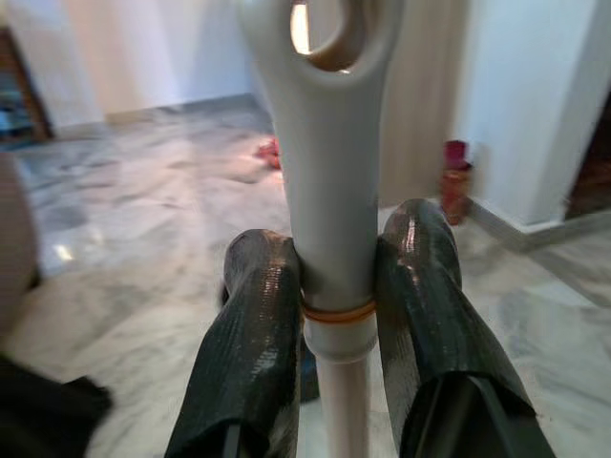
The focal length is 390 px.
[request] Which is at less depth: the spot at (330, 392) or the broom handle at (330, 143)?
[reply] broom handle at (330, 143)
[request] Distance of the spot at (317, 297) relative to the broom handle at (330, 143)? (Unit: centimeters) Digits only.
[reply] 3.9
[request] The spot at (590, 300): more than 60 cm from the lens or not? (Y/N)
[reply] Y.
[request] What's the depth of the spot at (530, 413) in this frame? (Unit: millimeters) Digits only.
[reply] 81
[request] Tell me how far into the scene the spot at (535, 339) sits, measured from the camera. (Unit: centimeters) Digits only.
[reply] 100.8
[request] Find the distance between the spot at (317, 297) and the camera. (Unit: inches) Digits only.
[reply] 3.7
